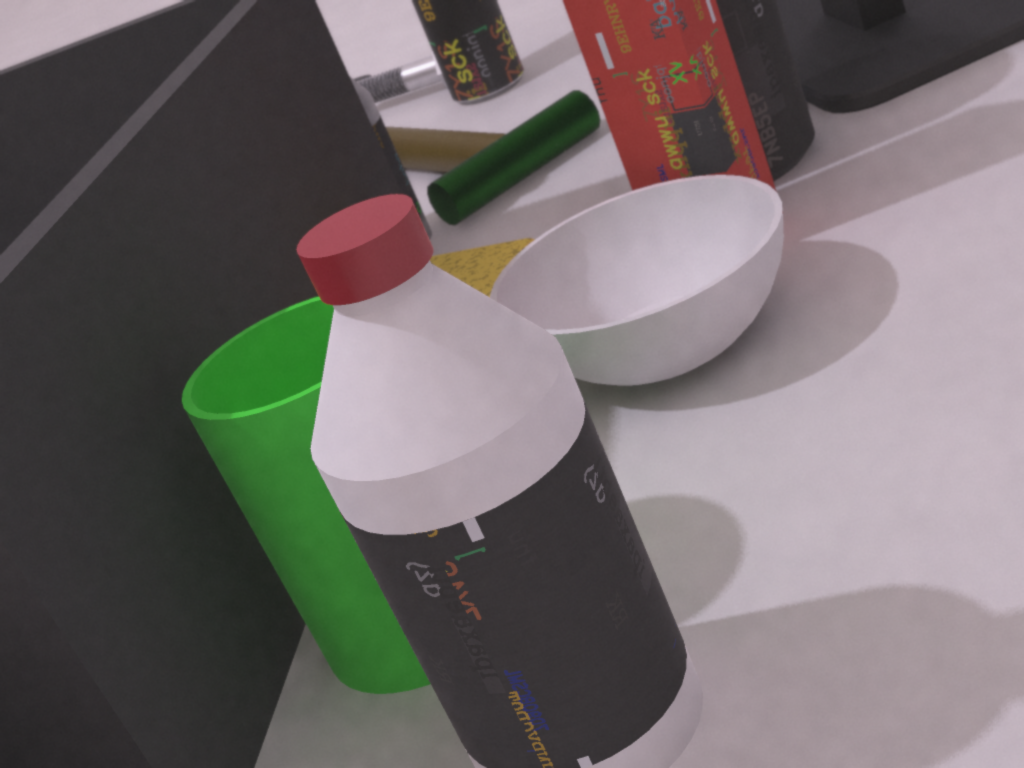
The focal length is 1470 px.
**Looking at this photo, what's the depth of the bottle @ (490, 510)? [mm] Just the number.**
348

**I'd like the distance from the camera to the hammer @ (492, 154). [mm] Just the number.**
809

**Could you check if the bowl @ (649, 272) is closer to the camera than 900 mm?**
yes

